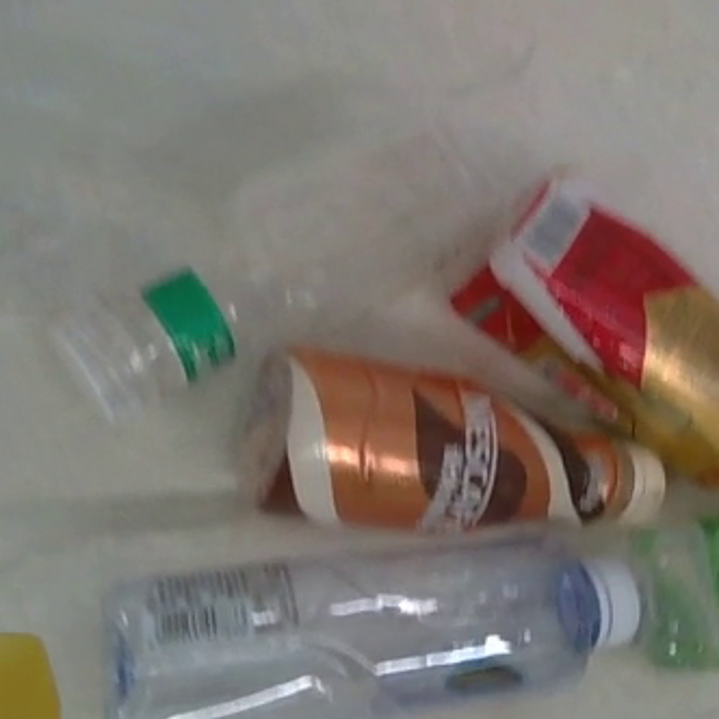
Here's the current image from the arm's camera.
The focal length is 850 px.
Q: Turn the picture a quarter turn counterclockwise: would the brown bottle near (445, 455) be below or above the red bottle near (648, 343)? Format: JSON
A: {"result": "below"}
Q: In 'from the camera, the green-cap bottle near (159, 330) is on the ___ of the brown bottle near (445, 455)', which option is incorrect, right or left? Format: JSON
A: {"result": "right"}
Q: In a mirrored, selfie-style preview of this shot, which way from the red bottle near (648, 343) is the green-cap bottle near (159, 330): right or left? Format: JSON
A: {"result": "right"}
